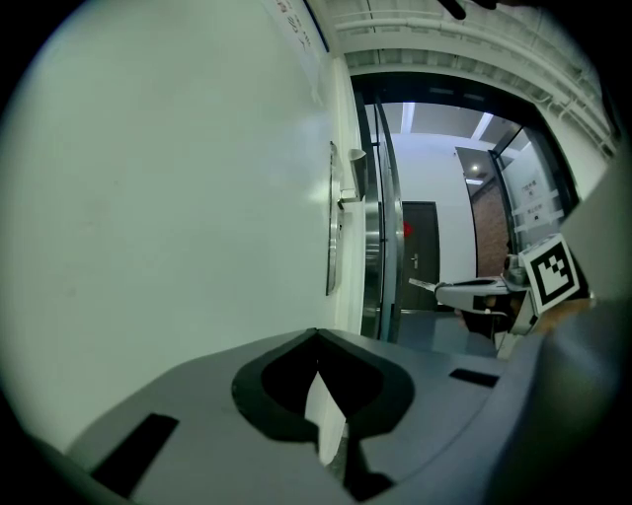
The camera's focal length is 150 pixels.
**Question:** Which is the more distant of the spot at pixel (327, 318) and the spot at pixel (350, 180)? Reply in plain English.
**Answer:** My answer is the spot at pixel (350, 180).

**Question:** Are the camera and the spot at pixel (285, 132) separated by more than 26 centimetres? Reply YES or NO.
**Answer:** NO.

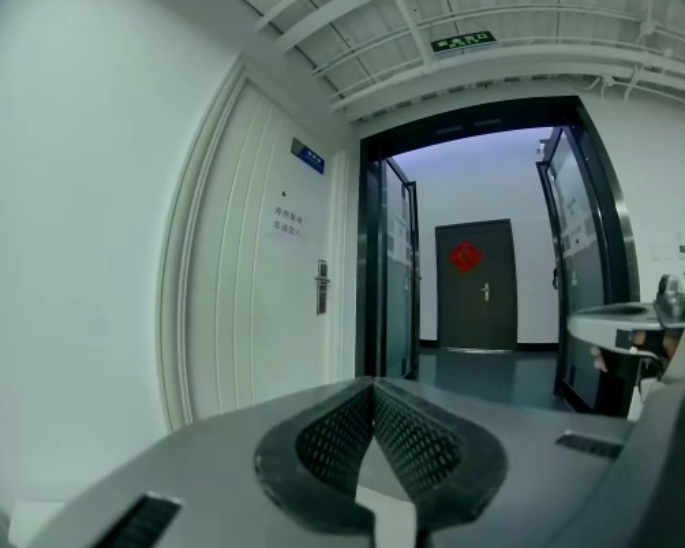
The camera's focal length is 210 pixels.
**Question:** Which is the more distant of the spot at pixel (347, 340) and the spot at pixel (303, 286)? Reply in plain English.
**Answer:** My answer is the spot at pixel (347, 340).

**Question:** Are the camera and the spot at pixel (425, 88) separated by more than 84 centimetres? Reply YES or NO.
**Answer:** YES.

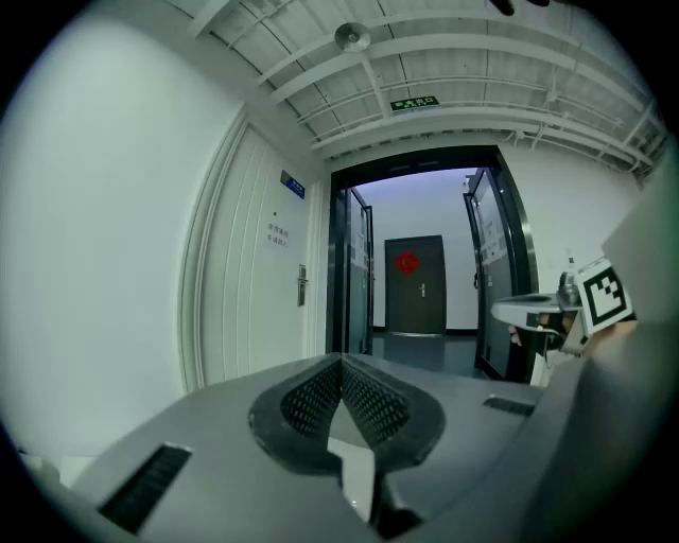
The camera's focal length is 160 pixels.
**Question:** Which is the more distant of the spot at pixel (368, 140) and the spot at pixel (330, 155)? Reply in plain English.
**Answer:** My answer is the spot at pixel (330, 155).

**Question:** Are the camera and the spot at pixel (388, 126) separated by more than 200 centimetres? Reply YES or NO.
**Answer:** NO.

